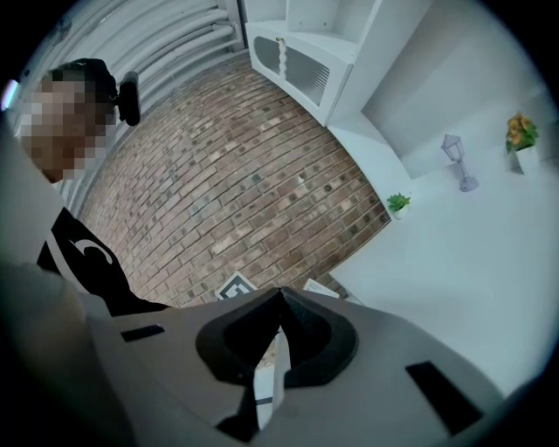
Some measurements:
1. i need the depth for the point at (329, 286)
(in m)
Looks like 0.575 m.
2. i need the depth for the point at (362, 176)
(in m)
Looks like 0.607 m.
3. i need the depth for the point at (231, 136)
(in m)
Looks like 0.610 m.
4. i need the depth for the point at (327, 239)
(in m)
Looks like 0.587 m.
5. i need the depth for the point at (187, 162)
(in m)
Looks like 0.598 m.
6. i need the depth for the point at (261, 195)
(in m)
Looks like 0.595 m.
